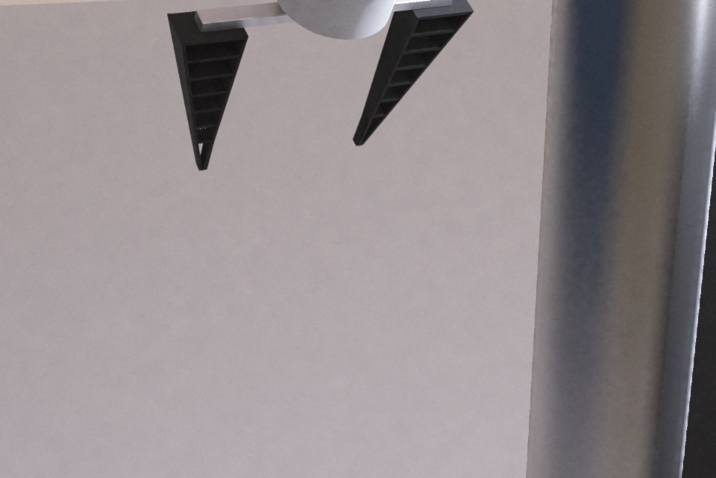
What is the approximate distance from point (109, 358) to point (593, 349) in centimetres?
248.4

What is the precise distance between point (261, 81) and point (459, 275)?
4.395 ft

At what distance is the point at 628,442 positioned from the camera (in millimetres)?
394

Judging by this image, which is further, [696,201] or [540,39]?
[540,39]

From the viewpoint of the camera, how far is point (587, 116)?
366mm

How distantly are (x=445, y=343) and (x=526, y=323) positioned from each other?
215mm

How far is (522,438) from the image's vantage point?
8.596 ft

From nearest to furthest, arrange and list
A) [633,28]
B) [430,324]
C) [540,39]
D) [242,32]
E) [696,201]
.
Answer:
[633,28], [696,201], [242,32], [430,324], [540,39]

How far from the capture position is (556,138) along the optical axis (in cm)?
37.8

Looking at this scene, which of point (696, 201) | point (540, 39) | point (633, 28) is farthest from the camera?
point (540, 39)

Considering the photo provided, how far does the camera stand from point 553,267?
390 millimetres

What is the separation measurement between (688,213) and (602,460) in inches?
3.13

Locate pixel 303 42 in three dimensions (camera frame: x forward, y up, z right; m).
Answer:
(4.609, 0.680, -0.188)

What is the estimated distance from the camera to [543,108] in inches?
164.88

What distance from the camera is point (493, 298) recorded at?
3104 millimetres

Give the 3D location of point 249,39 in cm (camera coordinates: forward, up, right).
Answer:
(460.4, 69.0, -37.7)

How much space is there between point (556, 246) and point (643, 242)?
0.088 ft

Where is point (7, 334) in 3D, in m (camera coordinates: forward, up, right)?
(2.846, -0.206, -0.751)

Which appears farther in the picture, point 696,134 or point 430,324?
point 430,324

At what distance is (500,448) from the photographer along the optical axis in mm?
2585

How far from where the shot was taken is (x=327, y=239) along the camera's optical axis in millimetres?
3320

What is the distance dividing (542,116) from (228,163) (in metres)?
1.047
